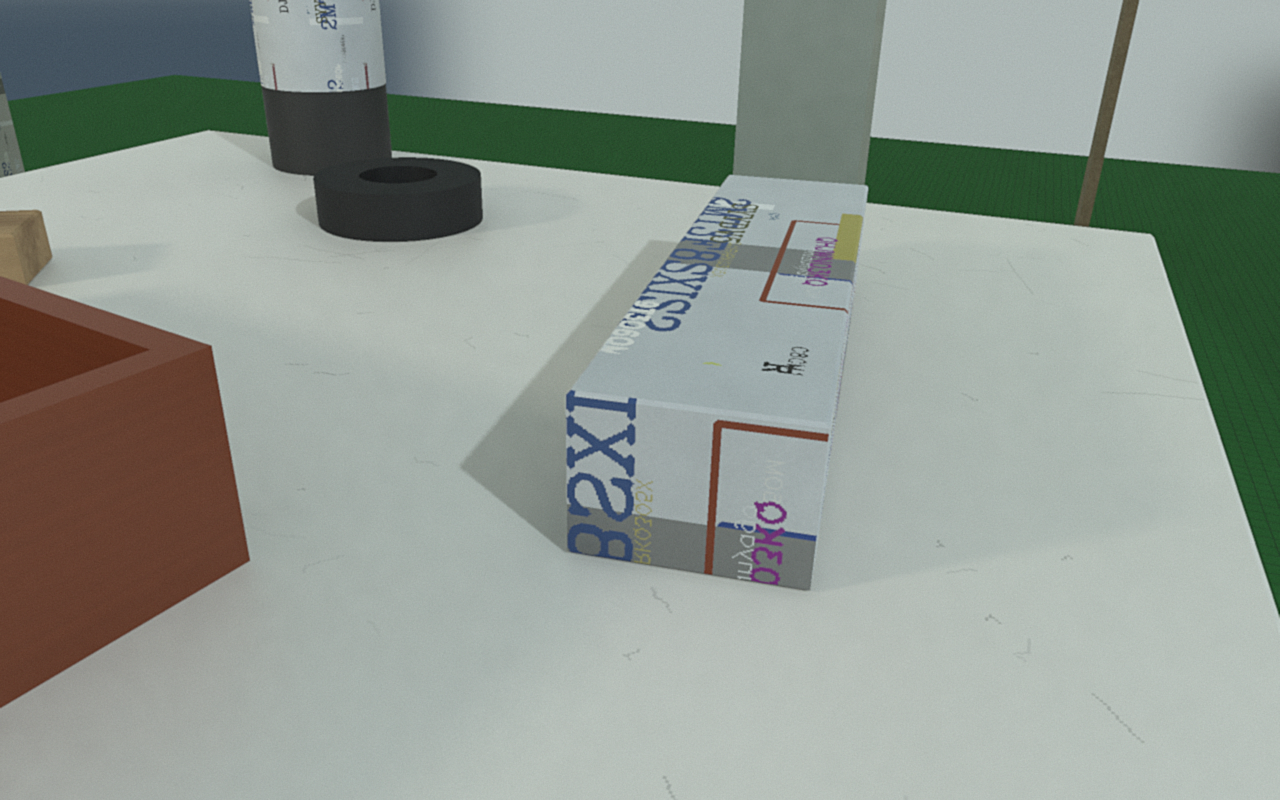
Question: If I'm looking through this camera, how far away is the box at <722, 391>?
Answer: It's about 184 mm away.

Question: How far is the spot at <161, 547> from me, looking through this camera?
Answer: Maybe 175 mm.

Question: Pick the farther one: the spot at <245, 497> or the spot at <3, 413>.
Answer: The spot at <245, 497> is the farther one.

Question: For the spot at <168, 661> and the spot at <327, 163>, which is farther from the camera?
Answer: The more distant is the spot at <327, 163>.

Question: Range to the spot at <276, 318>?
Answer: I'd estimate 312 mm.

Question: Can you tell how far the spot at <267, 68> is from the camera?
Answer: Looks like 470 mm.

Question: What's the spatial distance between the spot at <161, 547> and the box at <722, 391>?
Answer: The distance is about 105 mm.

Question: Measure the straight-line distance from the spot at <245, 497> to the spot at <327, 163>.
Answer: Looks like 309 mm.

